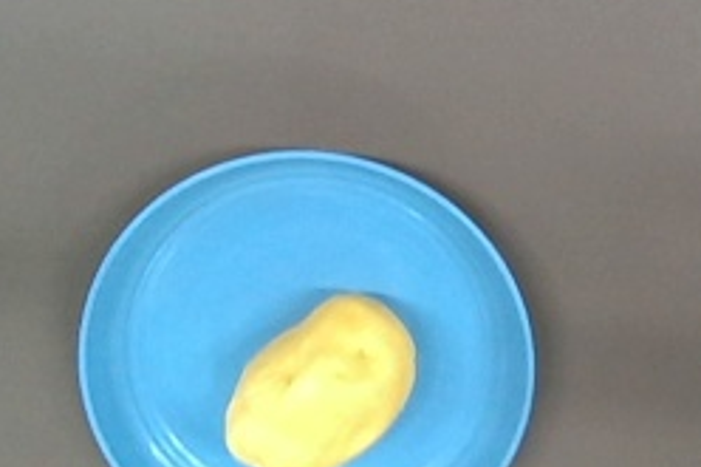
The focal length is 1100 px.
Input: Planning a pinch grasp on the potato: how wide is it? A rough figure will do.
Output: 6 centimetres
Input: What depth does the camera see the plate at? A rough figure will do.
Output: 49 centimetres
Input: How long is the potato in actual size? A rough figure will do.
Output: 9 centimetres
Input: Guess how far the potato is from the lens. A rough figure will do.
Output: 45 centimetres
